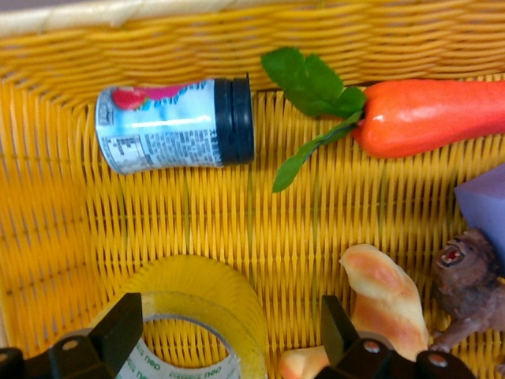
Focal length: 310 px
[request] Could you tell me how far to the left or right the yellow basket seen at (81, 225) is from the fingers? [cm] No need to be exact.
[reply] Looks like 11 cm left.
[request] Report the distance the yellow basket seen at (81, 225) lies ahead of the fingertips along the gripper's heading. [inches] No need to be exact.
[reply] Still 2 in.
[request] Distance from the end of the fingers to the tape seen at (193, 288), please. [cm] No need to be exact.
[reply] 3 cm.
